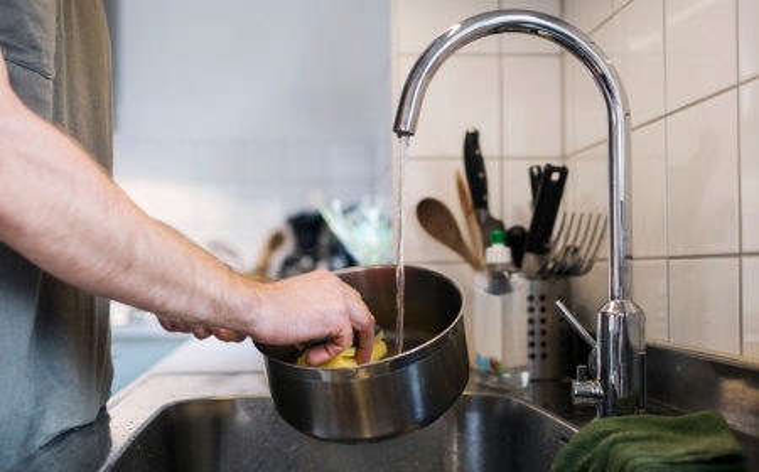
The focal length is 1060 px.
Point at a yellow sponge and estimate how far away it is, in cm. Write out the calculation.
Pixel: (349, 354)
Endpoints: (299, 364), (387, 348)
Size in pixels = √((387 − 299)² + (364 − 348)²) = 89 px
Real size ≈ 8.2 cm
Depth = focal length × real size ÷ size in pixels = 1060 × 8.2 ÷ 89 = 97.7 cm
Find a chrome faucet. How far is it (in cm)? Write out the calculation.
Pixel: (616, 311)
Endpoints: (498, 10), (643, 408)
Size in pixels = √((643 − 498)² + (408 − 10)²) = 424 px
Real size ≈ 37.2 cm
Depth = focal length × real size ÷ size in pixels = 1060 × 37.2 ÷ 424 = 93.0 cm
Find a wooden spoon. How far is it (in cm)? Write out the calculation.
Pixel: (444, 228)
Endpoints: (420, 201), (478, 268)
Size in pixels = √((478 − 420)² + (268 − 201)²) = 89 px
Real size ≈ 11.0 cm
Depth = focal length × real size ÷ size in pixels = 1060 × 11.0 ÷ 89 = 131.0 cm
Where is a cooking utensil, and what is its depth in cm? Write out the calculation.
Pixel: (387, 378)
Endpoints: (292, 425), (462, 307)
Size in pixels = √((462 − 292)² + (425 − 307)²) = 207 px
Real size ≈ 17.5 cm
Depth = focal length × real size ÷ size in pixels = 1060 × 17.5 ÷ 207 = 89.6 cm
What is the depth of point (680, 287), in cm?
106.1
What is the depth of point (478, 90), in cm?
135.9
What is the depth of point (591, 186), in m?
1.27
